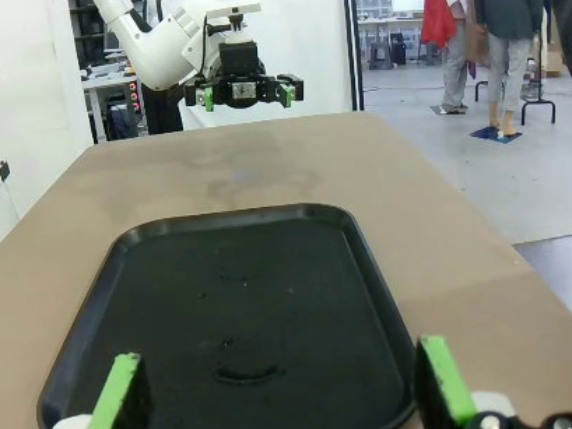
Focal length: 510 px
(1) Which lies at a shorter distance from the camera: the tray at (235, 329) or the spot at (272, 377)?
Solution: the spot at (272, 377)
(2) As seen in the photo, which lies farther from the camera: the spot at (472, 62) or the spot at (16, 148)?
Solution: the spot at (472, 62)
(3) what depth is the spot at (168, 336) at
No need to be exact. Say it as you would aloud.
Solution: thirty-nine centimetres
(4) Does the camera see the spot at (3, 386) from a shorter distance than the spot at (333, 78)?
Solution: yes
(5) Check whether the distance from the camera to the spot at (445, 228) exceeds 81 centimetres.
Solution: no
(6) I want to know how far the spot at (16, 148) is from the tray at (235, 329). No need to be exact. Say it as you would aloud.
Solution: one hundred sixty-four centimetres
